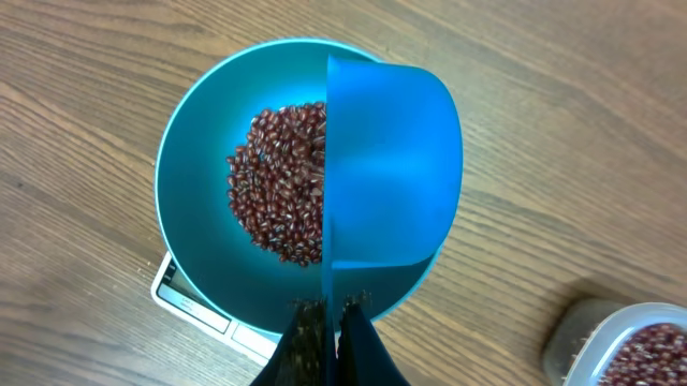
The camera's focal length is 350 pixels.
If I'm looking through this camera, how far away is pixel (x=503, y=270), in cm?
About 29.4cm
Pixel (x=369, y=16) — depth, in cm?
About 28.4cm
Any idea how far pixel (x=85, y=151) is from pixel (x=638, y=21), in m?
About 0.471m
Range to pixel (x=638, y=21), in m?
About 0.277m
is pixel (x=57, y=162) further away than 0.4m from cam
No
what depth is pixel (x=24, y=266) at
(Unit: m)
About 0.307m
